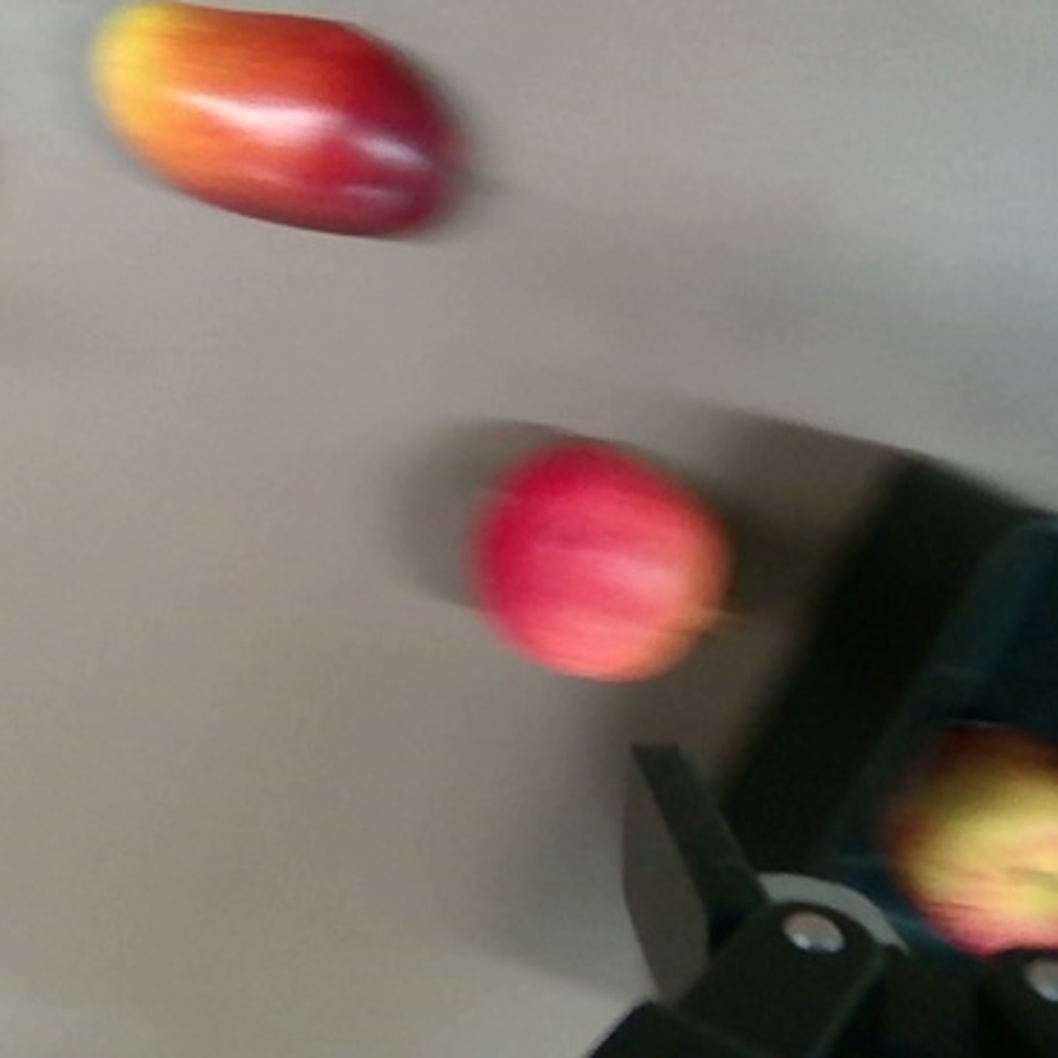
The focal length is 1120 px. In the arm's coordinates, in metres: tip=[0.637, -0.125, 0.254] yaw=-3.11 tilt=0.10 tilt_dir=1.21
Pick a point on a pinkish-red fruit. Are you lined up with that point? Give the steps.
Pinkish-red fruit: at (602, 562)
Going straight down, the gripper lands at: (364, 422)
Gap right in the image ≈ 0.077 m
Gap up in the image ≈ -0.030 m
Image right, in the arm's axes = (cos(yaw), sin(yaw)) = (cos(-3.11), sin(-3.11)) = (-1.000, -0.032)
Image up, in the arm's axes = (-sin(yaw), cos(yaw)) = (0.032, -1.000)
Move = gap right * image right + gap up * image up = 0.077 * (-1.000, -0.032) + (-0.030) * (0.032, -1.000) = (-0.078, 0.028) m
Goal = tip + move = (0.637, -0.125) + (-0.078, 0.028) = (0.559, -0.097) m
Length of the move = sqrt((-0.078)^2 + 0.028^2) = 0.083 m
Lined up (within 0.02 m)? 0.083 >= 0.02, so no
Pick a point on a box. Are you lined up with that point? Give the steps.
Box: at (875, 642)
Going straight down, the gripper lands at: (364, 422)
Gap right in the image ≈ 0.170 m
Gap up in the image ≈ -0.065 m
Image right, in the arm's axes = (cos(yaw), sin(yaw)) = (cos(-3.11), sin(-3.11)) = (-1.000, -0.032)
Image up, in the arm's axes = (-sin(yaw), cos(yaw)) = (0.032, -1.000)
Move = gap right * image right + gap up * image up = 0.170 * (-1.000, -0.032) + (-0.065) * (0.032, -1.000) = (-0.172, 0.060) m
Goal = tip + move = (0.637, -0.125) + (-0.172, 0.060) = (0.465, -0.065) m
Length of the move = sqrt((-0.172)^2 + 0.060^2) = 0.182 m
Lined up (within 0.02 m)? 0.182 >= 0.02, so no
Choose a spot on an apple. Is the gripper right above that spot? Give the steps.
Apple: at (1016, 843)
Going straight down, the gripper lands at: (364, 422)
Gap right in the image ≈ 0.219 m
Gap up in the image ≈ -0.135 m
Image right, in the arm's axes = (cos(yaw), sin(yaw)) = (cos(-3.11), sin(-3.11)) = (-1.000, -0.032)
Image up, in the arm's axes = (-sin(yaw), cos(yaw)) = (0.032, -1.000)
Move = gap right * image right + gap up * image up = 0.219 * (-1.000, -0.032) + (-0.135) * (0.032, -1.000) = (-0.223, 0.128) m
Goal = tip + move = (0.637, -0.125) + (-0.223, 0.128) = (0.414, 0.003) m
Length of the move = sqrt((-0.223)^2 + 0.128^2) = 0.257 m
Lined up (within 0.02 m)? 0.257 >= 0.02, so no
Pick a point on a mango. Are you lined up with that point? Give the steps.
Mango: at (277, 116)
Going straight down, the gripper lands at: (364, 422)
Gap right in the image ≈ -0.022 m
Gap up in the image ≈ 0.109 m
Image right, in the arm's axes = (cos(yaw), sin(yaw)) = (cos(-3.11), sin(-3.11)) = (-1.000, -0.032)
Image up, in the arm's axes = (-sin(yaw), cos(yaw)) = (0.032, -1.000)
Move = gap right * image right + gap up * image up = -0.022 * (-1.000, -0.032) + 0.109 * (0.032, -1.000) = (0.025, -0.108) m
Goal = tip + move = (0.637, -0.125) + (0.025, -0.108) = (0.662, -0.233) m
Length of the move = sqrt(0.025^2 + (-0.108)^2) = 0.111 m
Lined up (within 0.02 m)? 0.111 >= 0.02, so no
